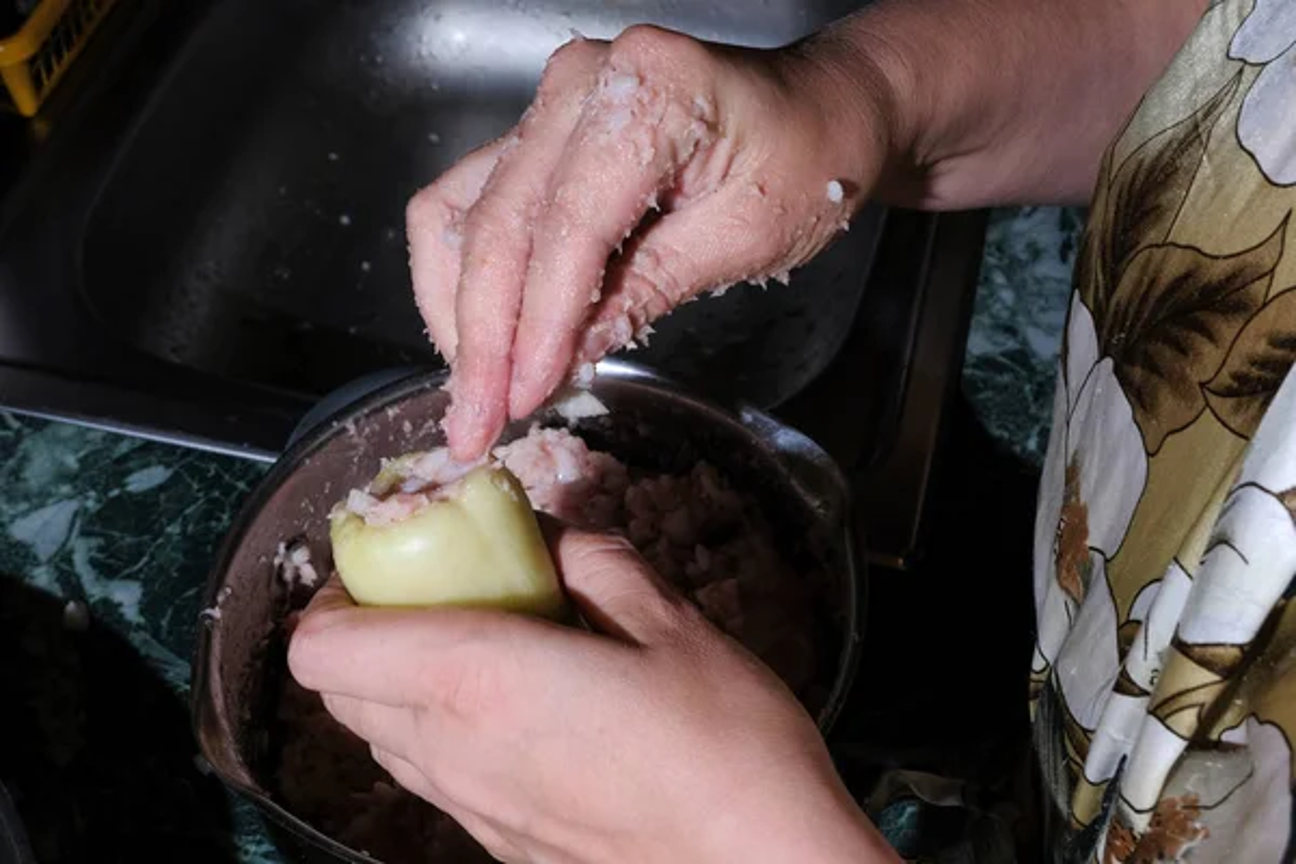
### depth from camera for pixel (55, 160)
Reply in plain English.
34.7 inches, roughly.

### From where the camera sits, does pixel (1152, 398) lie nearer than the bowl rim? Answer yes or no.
yes

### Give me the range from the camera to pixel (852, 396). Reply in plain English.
Approximately 31.6 inches.

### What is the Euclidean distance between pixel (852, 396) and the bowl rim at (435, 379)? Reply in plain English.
Close to 7.5 inches.

